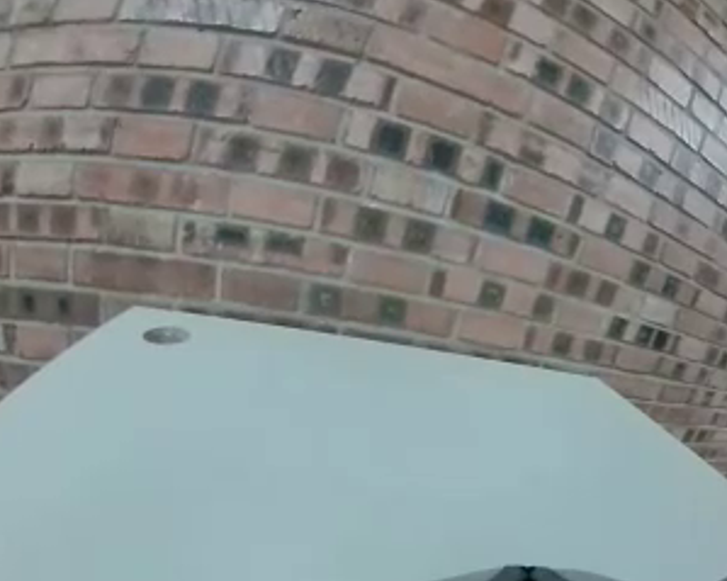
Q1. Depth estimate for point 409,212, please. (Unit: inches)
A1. In camera coordinates, point 409,212 has a depth of 21.8 inches.

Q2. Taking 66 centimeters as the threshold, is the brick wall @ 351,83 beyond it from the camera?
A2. No.

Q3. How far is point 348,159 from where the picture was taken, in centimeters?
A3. Point 348,159 appears at a camera distance of 53.8 centimeters.

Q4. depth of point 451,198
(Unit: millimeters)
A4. Relative to the camera, point 451,198 sits at a depth of 549 millimeters.

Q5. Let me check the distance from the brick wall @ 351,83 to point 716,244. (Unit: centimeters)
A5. The distance of the brick wall @ 351,83 from point 716,244 is about 76.8 centimeters.

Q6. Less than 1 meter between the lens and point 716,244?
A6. Yes.

